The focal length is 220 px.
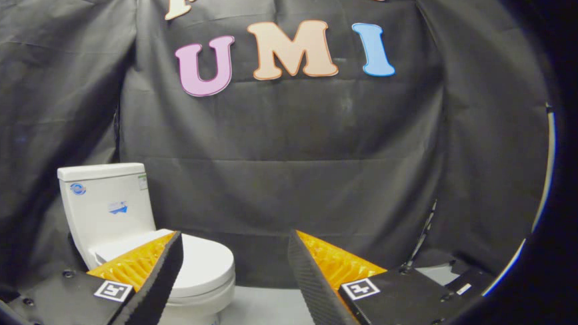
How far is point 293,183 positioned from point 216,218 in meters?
0.389

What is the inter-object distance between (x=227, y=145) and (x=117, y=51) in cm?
82.7

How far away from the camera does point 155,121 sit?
864mm

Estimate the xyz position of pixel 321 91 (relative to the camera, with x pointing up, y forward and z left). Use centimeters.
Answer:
(31.1, 81.2, -13.5)

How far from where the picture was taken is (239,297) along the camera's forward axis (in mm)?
825

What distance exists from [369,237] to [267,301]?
558 millimetres

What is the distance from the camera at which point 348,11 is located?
74.2cm

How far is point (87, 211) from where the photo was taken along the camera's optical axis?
0.469 metres

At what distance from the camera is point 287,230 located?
0.903 m

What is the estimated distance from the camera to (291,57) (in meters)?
0.782

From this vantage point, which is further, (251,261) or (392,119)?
(251,261)

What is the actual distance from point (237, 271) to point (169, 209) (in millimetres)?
490

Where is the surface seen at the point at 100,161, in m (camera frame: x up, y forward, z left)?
(-0.007, 0.708, 0.829)

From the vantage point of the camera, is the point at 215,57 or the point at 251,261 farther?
the point at 251,261

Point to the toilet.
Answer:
(202,265)

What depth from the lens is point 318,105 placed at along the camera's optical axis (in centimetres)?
82.3

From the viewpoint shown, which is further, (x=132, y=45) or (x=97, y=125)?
(x=132, y=45)

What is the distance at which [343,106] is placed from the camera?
2.684ft
